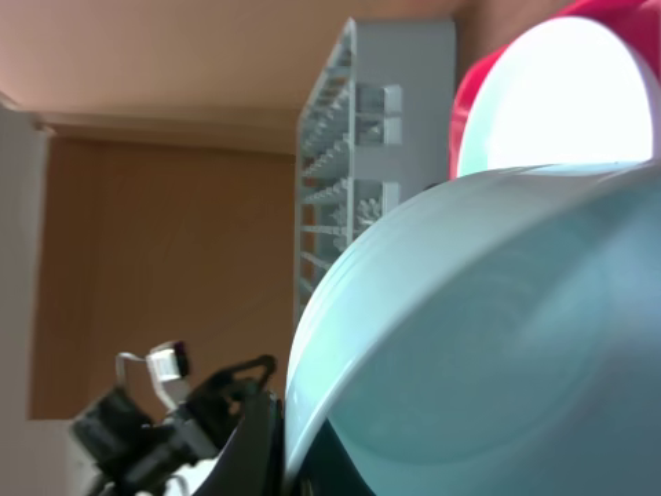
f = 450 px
Nearer to camera: the point at 623,115, or the point at 194,261?
Answer: the point at 623,115
